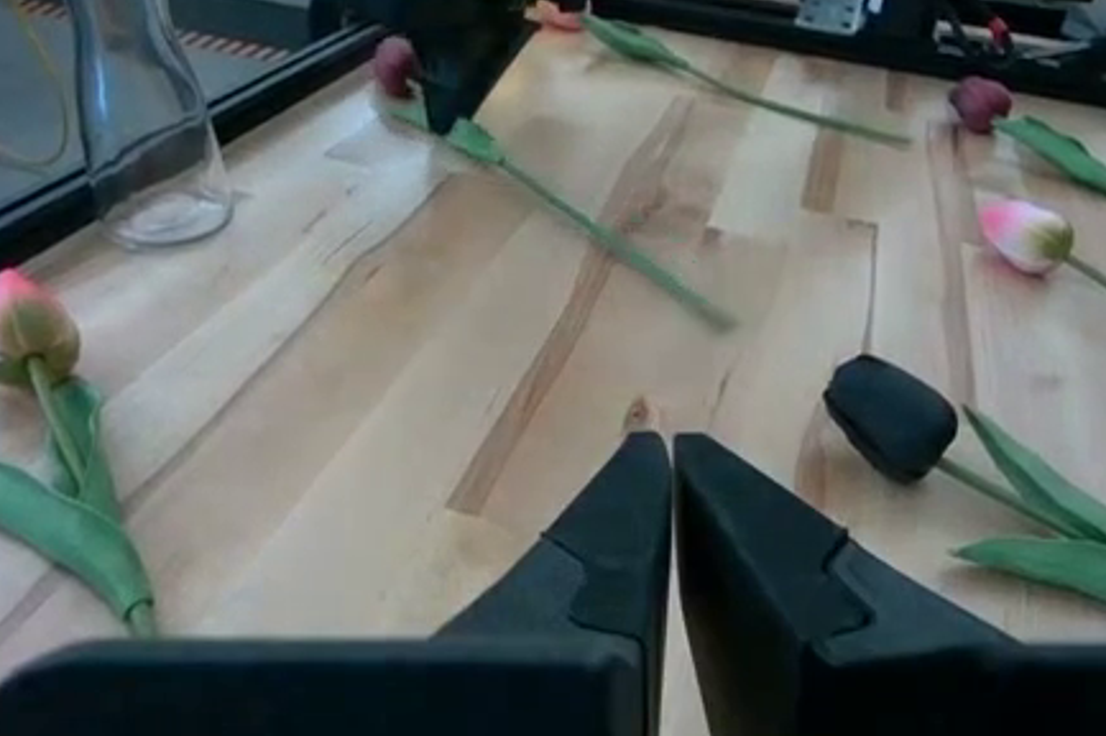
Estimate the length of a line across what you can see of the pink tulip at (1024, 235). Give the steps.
Real span: about 4.8 cm
Edge pixels: (979, 213), (1068, 257)
Span in the image = sqrt((1068 - 979)^2 + (257 - 213)^2) = 99 px
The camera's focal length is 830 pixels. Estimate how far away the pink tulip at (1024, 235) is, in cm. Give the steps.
Depth = focal length * real span / span in the image = 830 * 4.8 / 99 = 40.2 cm
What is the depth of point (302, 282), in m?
0.364
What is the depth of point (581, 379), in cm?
32.6
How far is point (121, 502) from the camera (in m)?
0.259
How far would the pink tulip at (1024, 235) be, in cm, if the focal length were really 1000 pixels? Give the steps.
Depth = focal length * real span / span in the image = 1000 * 4.8 / 99 = 48.5 cm
